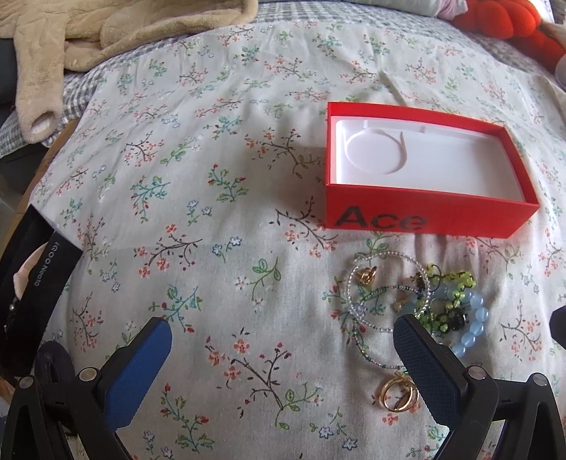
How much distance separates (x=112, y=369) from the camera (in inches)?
2.48

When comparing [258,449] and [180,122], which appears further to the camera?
[180,122]

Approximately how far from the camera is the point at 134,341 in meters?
0.081

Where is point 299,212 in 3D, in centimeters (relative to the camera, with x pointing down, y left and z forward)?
(-2.1, -1.3, 21.4)

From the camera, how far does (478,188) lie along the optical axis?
0.167 meters

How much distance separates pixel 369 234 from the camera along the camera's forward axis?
0.663ft

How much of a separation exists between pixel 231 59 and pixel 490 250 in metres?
0.445

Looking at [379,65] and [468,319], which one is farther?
[379,65]

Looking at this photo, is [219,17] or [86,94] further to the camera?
[86,94]

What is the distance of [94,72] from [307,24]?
525 mm

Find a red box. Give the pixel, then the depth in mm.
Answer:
(417, 219), 178 mm

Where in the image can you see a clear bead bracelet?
(385, 258)

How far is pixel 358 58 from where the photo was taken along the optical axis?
330 millimetres

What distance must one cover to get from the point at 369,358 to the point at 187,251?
6.23 inches

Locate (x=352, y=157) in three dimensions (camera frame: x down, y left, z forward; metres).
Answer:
(-0.064, -0.055, 0.196)

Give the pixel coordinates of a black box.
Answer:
[32, 283]

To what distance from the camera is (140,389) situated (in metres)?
0.071

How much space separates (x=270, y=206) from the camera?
0.214 m

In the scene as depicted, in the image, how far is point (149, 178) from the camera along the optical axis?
0.793ft

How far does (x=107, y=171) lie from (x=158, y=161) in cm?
7.8

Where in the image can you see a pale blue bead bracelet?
(474, 325)
